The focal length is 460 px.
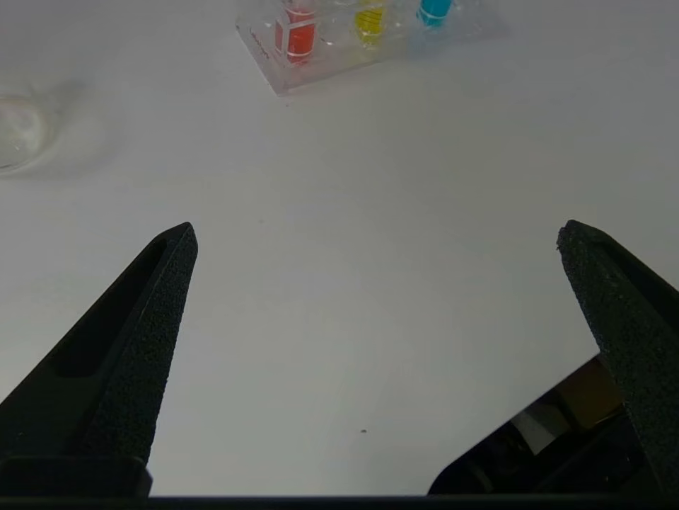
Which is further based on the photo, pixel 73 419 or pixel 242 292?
pixel 242 292

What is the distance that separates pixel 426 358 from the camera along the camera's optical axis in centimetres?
32.9

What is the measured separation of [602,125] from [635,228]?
116 mm

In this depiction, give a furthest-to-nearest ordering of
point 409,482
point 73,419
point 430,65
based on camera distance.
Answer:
point 430,65 → point 409,482 → point 73,419

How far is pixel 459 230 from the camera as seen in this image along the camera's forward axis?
1.236 feet

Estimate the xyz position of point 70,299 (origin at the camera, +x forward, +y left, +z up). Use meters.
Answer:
(0.299, 0.177, -0.029)

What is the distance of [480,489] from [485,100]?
0.34 meters

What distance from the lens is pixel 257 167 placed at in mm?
363

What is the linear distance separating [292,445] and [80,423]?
24.4 cm

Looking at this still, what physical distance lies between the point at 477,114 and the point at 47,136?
0.36 meters

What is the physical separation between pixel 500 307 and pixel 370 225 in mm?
120

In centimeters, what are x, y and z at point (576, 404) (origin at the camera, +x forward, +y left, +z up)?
(33.5, -17.5, -11.0)

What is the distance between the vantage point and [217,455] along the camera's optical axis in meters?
0.28

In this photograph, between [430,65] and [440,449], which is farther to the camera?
[430,65]

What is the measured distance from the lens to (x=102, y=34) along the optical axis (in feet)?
1.25

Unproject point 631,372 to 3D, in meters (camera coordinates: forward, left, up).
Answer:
(0.088, -0.057, -0.023)

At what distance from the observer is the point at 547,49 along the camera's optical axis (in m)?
0.48

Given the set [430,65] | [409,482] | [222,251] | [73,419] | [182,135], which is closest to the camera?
[73,419]

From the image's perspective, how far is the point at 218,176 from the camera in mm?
353

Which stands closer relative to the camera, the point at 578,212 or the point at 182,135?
the point at 182,135

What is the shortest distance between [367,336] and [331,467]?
0.292ft

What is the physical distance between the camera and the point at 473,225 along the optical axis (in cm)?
38.1

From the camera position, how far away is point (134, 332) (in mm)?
83
